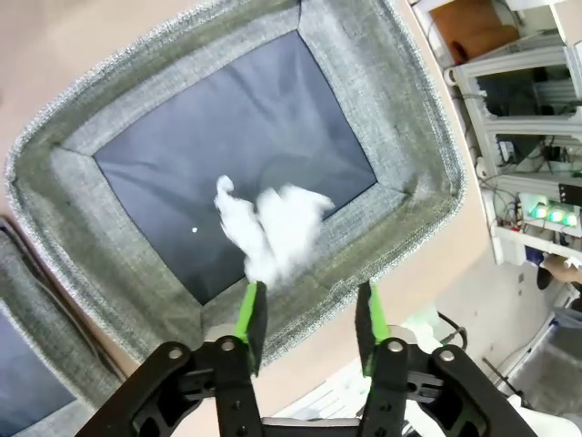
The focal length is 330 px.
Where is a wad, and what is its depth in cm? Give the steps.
Location: (274, 228)
Edges: (221, 226), (316, 241)
Apparent span = √((316 − 221)² + (241 − 226)²) = 96 px
Actual span ≈ 8.5 cm
Distance from the camera = focal length × actual span ÷ apparent span = 330 × 8.5 ÷ 96 = 29.2 cm
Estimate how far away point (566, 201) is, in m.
1.036
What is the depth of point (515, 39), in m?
1.388
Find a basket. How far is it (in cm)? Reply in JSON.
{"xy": [382, 55], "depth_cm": 24.4}
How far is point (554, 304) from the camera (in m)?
2.182
